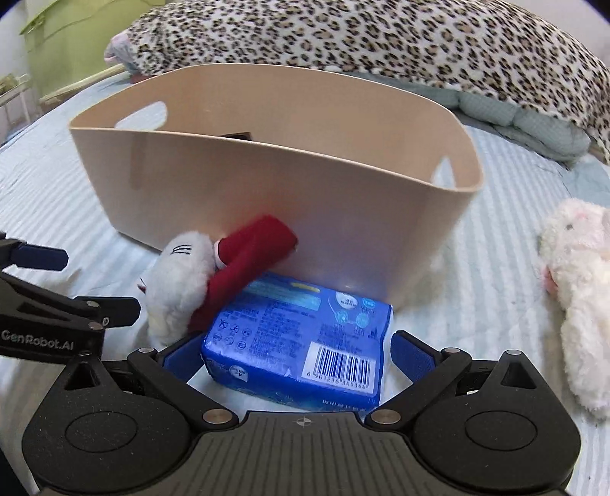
The actual distance between the surface at [470, 75] and the surface at [380, 44] is close to 0.196 meters.
From where the picture was taken, the surface at [413, 465] is about 0.042 meters away.
Of the surface at [320, 297] and the surface at [380, 44], the lower depth value goes to the surface at [320, 297].
The surface at [470, 75] is at a depth of 0.407 meters.
The surface at [326, 147] appears at a camera distance of 0.294 meters.
From the surface at [326, 147] to the surface at [413, 465] it is 0.305 meters.
Measured in 3D, the distance from the surface at [366, 297] to the surface at [320, 297] is 0.036 meters.
